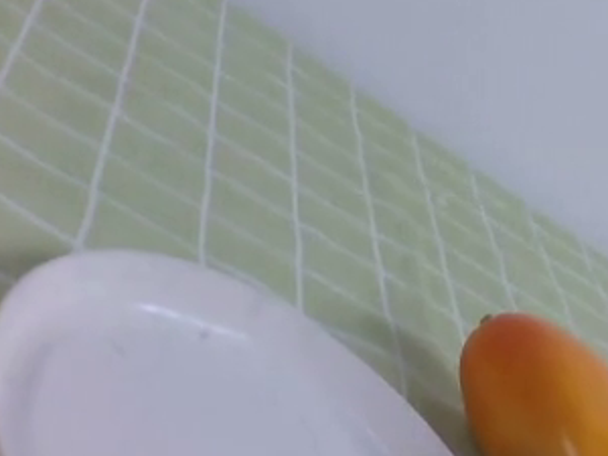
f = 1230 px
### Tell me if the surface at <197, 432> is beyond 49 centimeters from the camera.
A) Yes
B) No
B)

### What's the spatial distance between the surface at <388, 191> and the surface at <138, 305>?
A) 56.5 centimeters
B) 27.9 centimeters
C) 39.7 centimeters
B)

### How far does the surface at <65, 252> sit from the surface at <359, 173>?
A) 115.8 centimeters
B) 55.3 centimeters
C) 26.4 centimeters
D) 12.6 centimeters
C)

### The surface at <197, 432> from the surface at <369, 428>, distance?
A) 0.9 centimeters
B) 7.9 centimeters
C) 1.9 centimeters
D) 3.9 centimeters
B)

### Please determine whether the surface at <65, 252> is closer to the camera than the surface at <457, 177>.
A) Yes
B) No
A)

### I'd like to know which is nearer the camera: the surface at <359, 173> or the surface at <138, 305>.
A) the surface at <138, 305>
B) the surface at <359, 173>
A)

